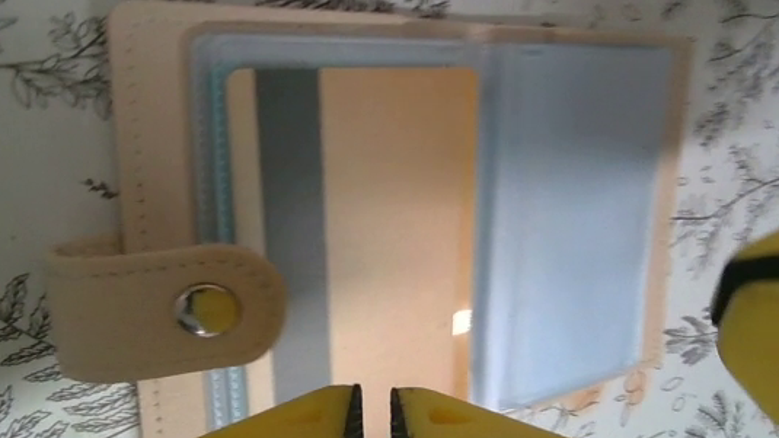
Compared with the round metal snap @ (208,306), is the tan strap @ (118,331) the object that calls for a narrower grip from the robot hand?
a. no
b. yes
a. no

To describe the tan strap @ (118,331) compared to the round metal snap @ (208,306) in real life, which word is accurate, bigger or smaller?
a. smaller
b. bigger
b. bigger

